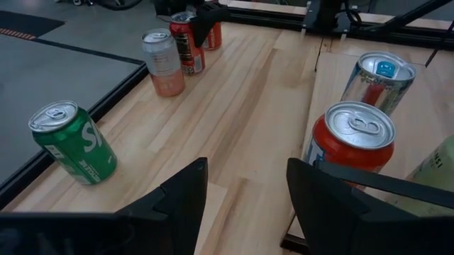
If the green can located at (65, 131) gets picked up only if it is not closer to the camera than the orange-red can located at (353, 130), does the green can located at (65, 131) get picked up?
yes

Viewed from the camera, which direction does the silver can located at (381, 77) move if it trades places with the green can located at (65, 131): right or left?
left

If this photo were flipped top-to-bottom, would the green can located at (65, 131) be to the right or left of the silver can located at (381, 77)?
left

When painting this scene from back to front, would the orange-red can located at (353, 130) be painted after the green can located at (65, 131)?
yes

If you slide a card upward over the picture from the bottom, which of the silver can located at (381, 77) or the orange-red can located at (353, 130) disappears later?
the silver can

